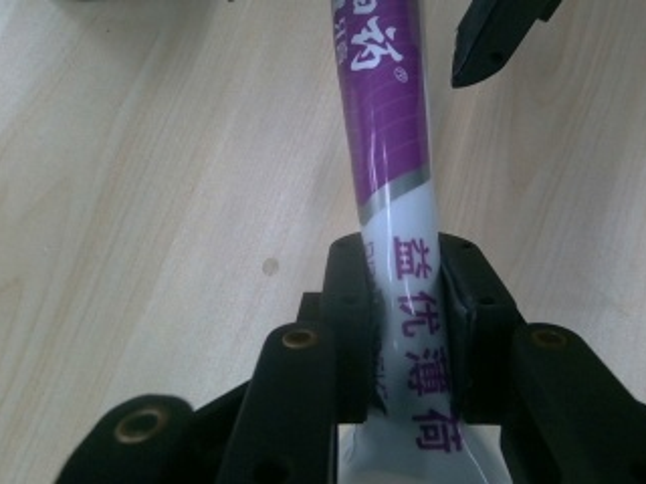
Relative to the camera, is pixel <596, 378> nearer than pixel <49, 180>? yep
What's the depth to pixel <245, 172>? 17.4 centimetres
I'd like the distance from the camera to pixel <198, 158>. 17.6 centimetres
Could you estimate how far pixel <507, 269> is from the camera? 16.0 centimetres
Pixel <305, 343> or pixel <210, 384>: which one is nearer the camera? pixel <305, 343>
